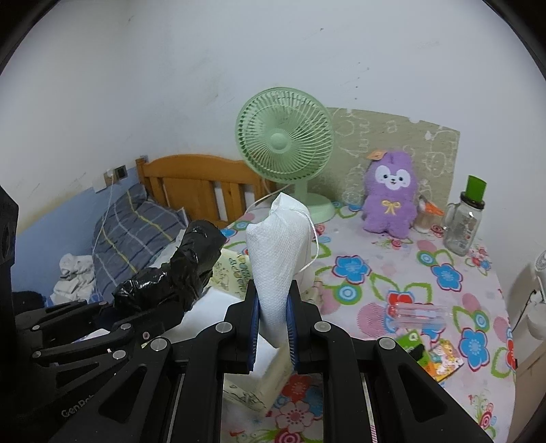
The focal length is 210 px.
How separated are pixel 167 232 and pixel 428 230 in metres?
0.97

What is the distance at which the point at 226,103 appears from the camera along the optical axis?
0.64 metres

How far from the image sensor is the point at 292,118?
35.5cm

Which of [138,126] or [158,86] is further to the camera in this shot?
[138,126]

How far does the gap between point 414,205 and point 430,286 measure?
0.21m

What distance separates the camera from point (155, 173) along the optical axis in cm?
102.8

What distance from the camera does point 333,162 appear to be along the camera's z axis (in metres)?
0.57

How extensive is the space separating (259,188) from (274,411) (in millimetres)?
639

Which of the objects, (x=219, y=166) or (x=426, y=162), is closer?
(x=426, y=162)

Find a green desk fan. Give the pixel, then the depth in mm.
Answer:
[284,146], 386 mm

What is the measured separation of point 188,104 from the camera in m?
0.72

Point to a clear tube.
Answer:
(418,312)

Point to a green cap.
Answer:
(476,188)

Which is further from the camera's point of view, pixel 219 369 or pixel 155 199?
pixel 155 199

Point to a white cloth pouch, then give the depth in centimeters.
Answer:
(278,259), 9.8 centimeters

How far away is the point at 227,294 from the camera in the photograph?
0.32 metres

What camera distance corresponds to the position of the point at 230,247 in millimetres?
453

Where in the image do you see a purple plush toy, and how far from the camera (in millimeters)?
(390, 194), 421 millimeters

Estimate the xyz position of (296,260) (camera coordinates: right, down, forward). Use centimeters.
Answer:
(1.2, 1.4, 10.5)

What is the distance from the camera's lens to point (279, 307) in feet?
0.34

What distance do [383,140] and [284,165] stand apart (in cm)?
29.8

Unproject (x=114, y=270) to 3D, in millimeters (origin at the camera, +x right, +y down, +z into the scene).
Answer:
(-667, 157, 705)
